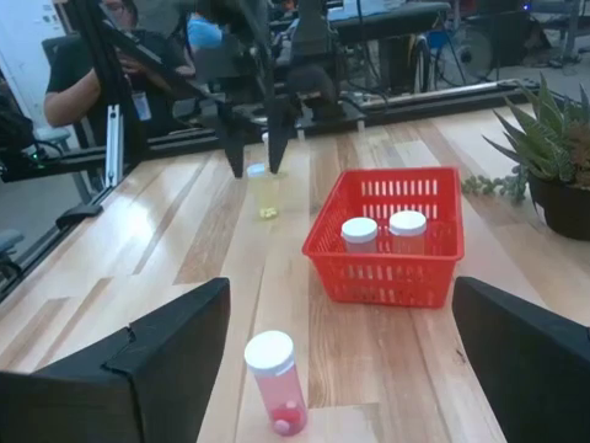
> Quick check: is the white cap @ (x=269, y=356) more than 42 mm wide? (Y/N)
N
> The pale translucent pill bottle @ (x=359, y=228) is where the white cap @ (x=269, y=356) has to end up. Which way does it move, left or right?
right
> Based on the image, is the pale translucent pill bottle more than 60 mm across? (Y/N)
N
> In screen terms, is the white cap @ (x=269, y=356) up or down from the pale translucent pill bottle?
down
